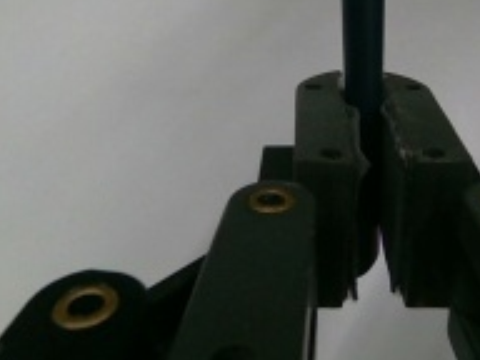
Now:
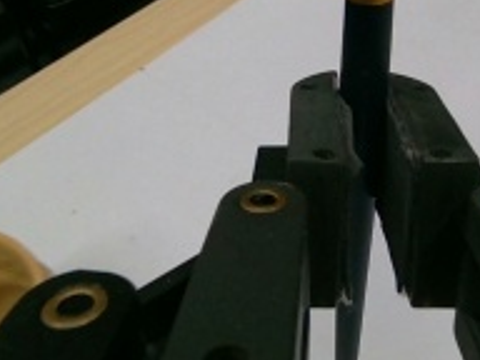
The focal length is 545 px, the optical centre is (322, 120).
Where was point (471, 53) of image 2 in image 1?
out of view
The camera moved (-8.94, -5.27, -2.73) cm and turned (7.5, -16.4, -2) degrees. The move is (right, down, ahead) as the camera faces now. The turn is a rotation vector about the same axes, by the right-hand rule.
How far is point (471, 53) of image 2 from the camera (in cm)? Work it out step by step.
Same point in image 1: out of view, so can't triangulate
Depth by eye ≈ 31.2 cm
